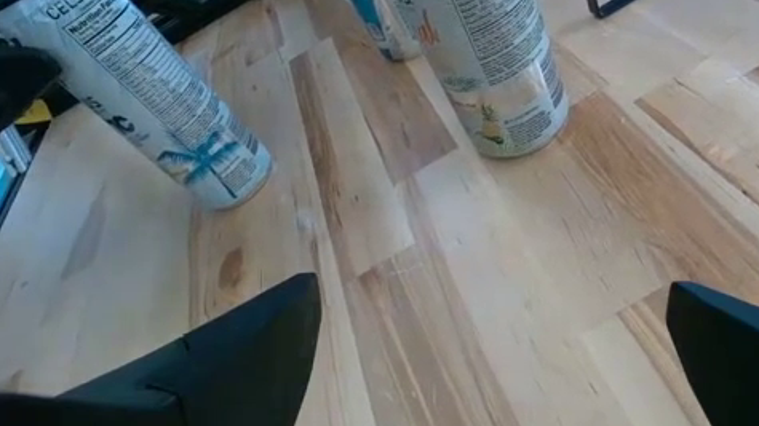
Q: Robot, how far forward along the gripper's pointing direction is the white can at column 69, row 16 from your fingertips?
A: 171 millimeters along the approach axis.
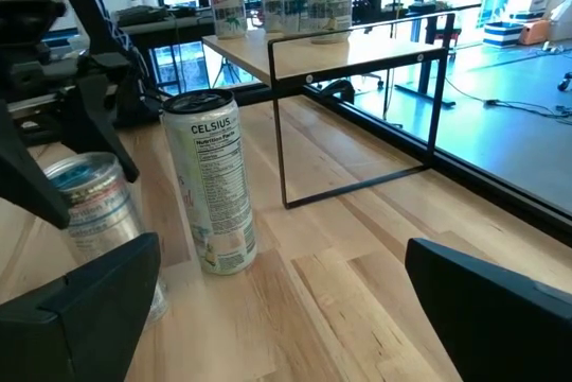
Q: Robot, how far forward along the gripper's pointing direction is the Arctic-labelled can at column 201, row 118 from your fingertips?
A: 144 millimeters along the approach axis.
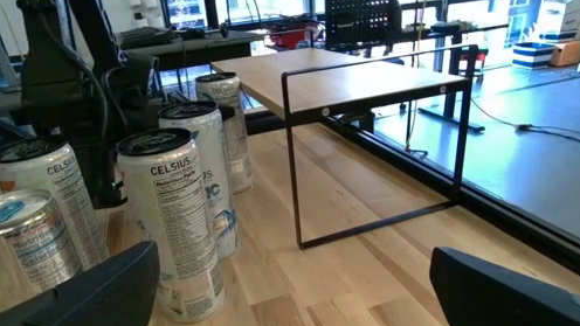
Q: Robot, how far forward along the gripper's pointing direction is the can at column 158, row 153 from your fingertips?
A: 151 millimeters along the approach axis.
